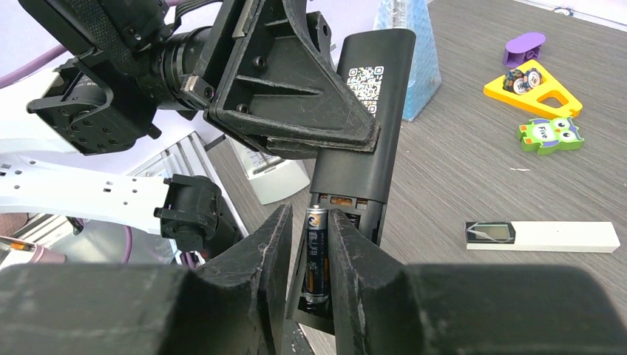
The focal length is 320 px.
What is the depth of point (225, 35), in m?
0.180
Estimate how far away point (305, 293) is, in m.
0.141
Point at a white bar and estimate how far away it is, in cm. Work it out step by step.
Location: (567, 237)
Edge pixels: (543, 222), (543, 251)
Span in pixels = 251 - 222 = 29 px
Real span ~ 3.4 cm
Distance = focal length * real span / span in pixels = 320 * 3.4 / 29 = 37.5 cm
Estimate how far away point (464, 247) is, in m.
0.412
